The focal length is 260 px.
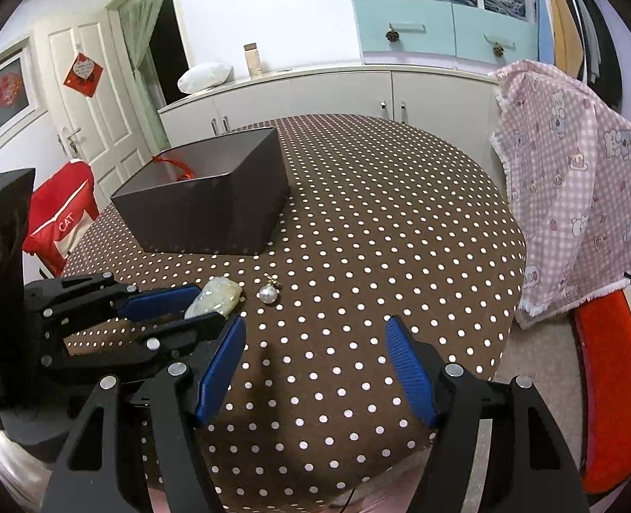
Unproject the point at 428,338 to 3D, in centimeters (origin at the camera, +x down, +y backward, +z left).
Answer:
(4.4, -12.3, -6.0)

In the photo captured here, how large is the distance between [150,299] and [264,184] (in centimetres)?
11.4

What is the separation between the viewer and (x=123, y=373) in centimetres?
8.2

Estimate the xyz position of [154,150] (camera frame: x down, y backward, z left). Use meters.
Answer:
(-0.961, -1.865, 1.462)

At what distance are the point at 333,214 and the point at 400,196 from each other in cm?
6.3

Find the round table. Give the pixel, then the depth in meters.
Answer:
(378, 232), 0.185 meters

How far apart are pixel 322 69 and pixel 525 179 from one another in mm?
806

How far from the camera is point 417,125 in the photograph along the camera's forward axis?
2.647 ft

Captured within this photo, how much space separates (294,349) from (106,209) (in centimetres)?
42.0

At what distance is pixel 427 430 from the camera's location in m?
0.09

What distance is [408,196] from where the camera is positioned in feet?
0.69

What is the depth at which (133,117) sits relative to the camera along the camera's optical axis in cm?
154.1

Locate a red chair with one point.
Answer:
[60,220]

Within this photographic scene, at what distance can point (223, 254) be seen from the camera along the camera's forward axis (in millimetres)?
194

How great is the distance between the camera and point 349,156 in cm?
28.5

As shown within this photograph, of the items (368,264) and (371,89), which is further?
(371,89)

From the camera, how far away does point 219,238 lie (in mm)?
181

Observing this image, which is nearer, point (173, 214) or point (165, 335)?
point (165, 335)

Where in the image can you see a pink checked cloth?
(573, 182)

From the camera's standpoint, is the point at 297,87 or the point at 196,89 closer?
the point at 297,87
